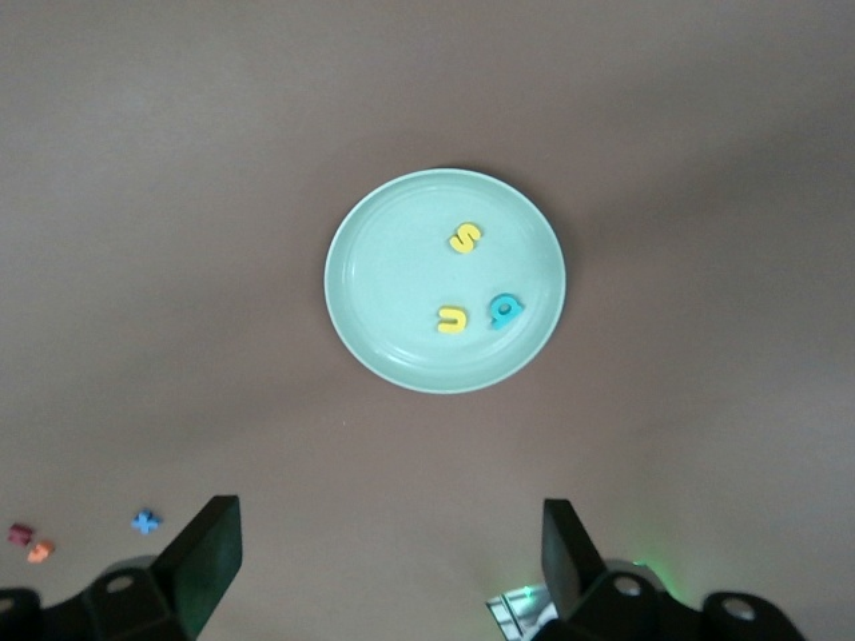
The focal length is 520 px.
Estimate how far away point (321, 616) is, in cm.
65.4
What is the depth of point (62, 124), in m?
0.396
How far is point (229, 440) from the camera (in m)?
0.530
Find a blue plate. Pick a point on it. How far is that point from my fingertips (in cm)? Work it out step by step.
Where the fingertips would meet: pixel (396, 510), depth ~ 16.4 cm
Blue plate: pixel (396, 270), depth ~ 44.2 cm
Forward = object depth - fingertip depth = 44.2 - 16.4 = 27.8 cm
Right of the fingertips ~ -1.9 cm
Down from the fingertips ~ -10.4 cm
Straight-line distance = sqrt(forward**2 + right**2 + down**2) = sqrt(27.8**2 + (-1.9)**2 + (-10.4)**2) = 29.7 cm
